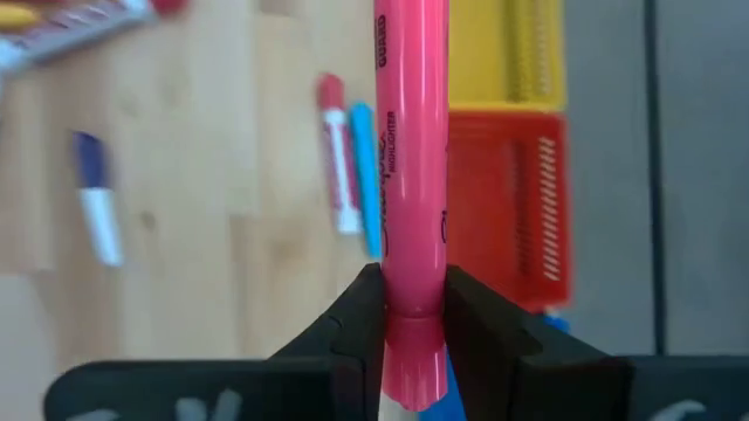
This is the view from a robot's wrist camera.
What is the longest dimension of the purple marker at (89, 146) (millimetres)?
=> 85 millimetres
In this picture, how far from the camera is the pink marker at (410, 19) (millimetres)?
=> 84 millimetres
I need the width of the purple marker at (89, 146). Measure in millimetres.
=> 21 millimetres
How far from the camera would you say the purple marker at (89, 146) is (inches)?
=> 9.4 inches
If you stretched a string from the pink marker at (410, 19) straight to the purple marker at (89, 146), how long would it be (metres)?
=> 0.246 metres
